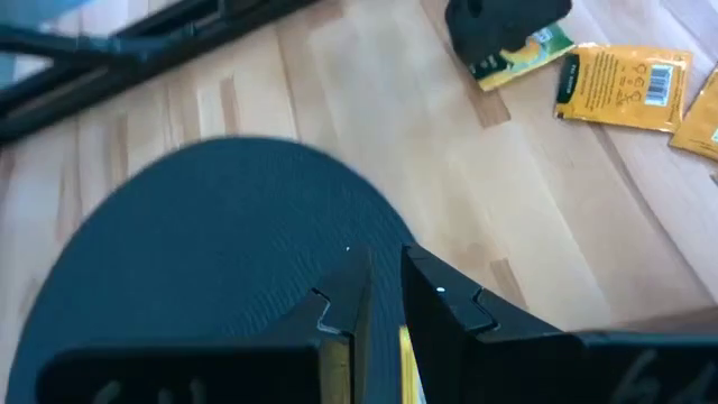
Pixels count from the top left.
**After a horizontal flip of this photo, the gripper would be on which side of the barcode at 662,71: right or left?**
Right

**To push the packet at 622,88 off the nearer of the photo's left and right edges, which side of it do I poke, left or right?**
Left

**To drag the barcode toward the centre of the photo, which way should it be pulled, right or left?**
Left

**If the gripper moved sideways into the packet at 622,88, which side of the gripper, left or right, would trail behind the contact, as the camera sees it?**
Left

